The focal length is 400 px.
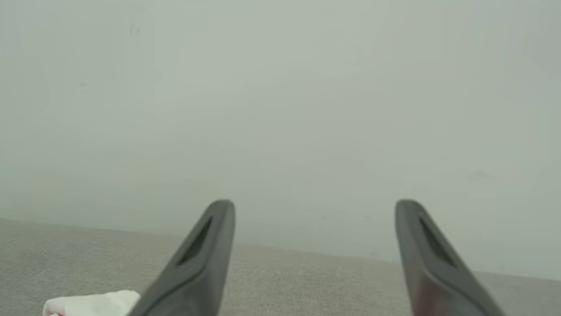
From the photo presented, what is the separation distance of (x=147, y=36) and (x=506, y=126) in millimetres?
559

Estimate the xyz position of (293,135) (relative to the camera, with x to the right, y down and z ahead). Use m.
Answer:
(0.021, -0.035, 0.634)

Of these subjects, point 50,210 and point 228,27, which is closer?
point 228,27

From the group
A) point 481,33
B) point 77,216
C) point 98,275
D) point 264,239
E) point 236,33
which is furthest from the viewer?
point 77,216

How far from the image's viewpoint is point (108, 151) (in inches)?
28.18

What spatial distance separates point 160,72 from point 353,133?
32.0cm

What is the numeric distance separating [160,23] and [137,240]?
13.27 inches

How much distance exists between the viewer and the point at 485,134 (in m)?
0.57

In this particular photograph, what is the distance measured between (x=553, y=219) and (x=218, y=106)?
553 millimetres

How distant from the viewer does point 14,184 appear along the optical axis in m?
0.78

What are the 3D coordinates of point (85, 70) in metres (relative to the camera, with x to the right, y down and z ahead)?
(-0.319, -0.142, 0.686)

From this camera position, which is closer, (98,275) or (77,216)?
(98,275)

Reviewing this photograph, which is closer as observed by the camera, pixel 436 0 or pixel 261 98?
pixel 436 0

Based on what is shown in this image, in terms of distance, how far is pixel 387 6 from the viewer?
0.56 metres

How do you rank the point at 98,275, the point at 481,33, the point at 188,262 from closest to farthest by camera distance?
the point at 188,262, the point at 98,275, the point at 481,33

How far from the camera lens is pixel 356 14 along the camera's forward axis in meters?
0.57

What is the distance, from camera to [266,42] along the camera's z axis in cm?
60.8

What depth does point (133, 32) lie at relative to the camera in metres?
0.65

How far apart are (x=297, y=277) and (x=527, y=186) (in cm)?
39.9

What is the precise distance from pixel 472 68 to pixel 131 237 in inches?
20.24

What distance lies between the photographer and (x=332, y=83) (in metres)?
0.60

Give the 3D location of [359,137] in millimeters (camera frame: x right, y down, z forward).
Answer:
(123, -31, 612)

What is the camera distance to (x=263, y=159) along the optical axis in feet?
2.15
